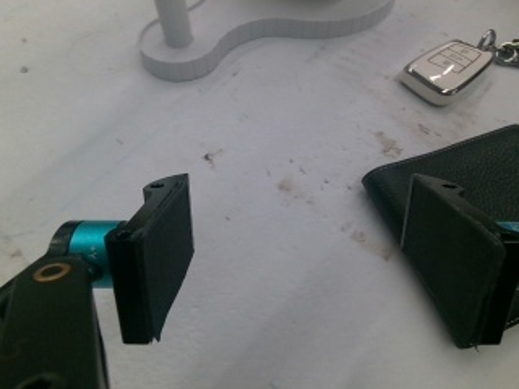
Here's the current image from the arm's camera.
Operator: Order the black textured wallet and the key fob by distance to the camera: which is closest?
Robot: the black textured wallet
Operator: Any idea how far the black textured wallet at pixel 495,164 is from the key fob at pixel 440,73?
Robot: about 78 mm
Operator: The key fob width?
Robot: about 38 mm
